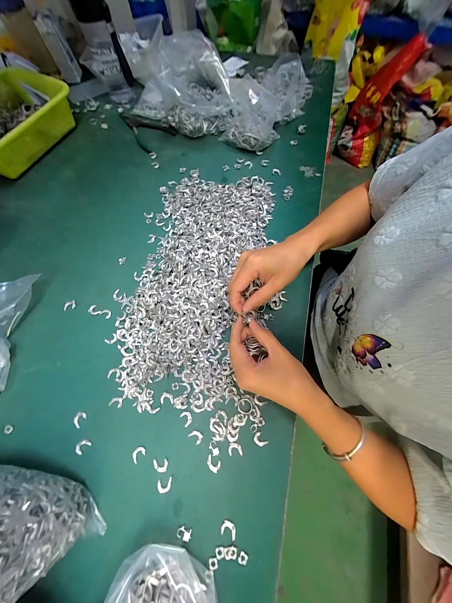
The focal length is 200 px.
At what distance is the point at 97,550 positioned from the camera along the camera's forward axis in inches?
9.60

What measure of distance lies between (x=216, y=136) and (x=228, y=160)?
0.10 meters

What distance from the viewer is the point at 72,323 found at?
345mm

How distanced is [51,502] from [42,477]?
1.48 inches

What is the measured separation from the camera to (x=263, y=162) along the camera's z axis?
0.46 metres

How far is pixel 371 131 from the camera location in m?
1.29

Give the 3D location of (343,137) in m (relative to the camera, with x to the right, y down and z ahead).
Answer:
(0.766, -1.069, 1.333)

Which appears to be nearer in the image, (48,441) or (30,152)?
(48,441)

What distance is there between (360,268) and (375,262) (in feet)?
0.07

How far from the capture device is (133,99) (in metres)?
0.58

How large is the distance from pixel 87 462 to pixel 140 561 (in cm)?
13.1

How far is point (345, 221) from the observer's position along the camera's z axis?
305 mm

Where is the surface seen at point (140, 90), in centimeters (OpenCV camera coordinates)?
(-23.9, -58.6, 57.0)

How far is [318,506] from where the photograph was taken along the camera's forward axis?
2.788ft

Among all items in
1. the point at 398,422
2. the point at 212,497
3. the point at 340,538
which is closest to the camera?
the point at 398,422

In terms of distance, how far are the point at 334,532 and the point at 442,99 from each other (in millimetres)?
2268

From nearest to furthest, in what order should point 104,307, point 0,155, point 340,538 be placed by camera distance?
1. point 104,307
2. point 0,155
3. point 340,538

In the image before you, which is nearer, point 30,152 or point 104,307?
point 104,307

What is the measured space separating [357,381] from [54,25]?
981 mm

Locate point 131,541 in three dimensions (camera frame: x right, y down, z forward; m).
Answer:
(-0.114, 0.289, 0.247)

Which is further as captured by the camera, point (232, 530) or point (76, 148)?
point (76, 148)

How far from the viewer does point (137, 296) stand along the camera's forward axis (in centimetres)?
34.8

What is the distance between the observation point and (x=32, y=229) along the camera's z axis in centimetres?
41.9
